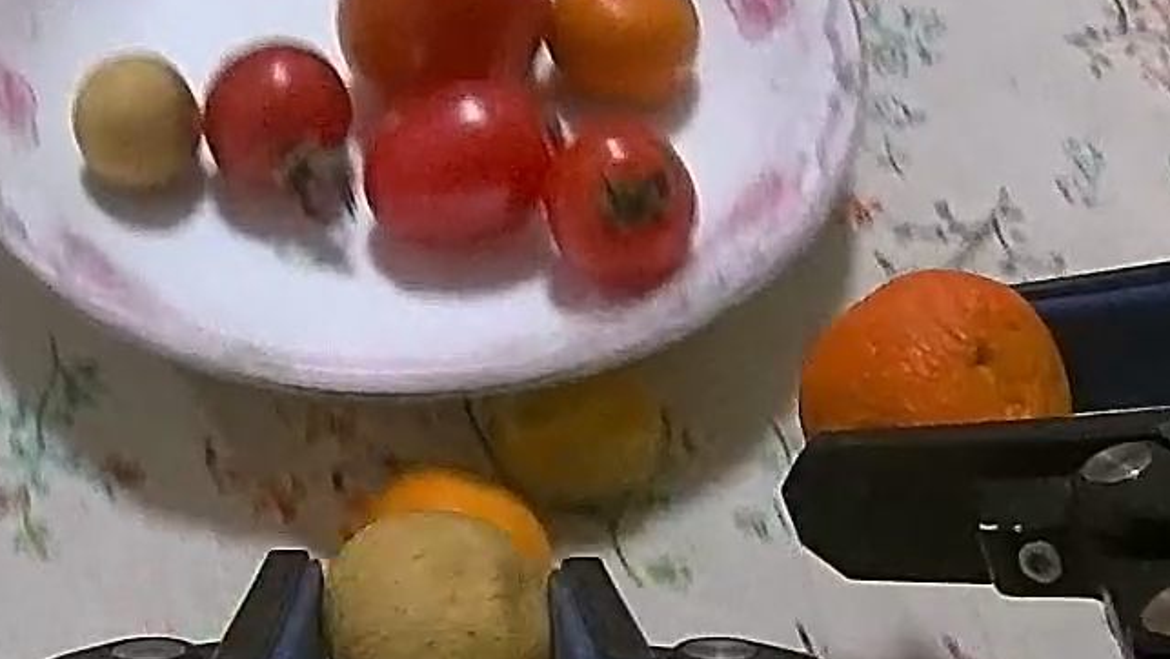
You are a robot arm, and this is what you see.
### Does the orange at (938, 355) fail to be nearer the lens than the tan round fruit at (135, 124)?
no

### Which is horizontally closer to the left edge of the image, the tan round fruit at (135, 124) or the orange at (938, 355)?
the tan round fruit

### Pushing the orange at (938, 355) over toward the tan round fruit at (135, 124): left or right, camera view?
left

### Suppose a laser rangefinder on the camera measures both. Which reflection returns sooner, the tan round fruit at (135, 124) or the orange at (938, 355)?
the orange

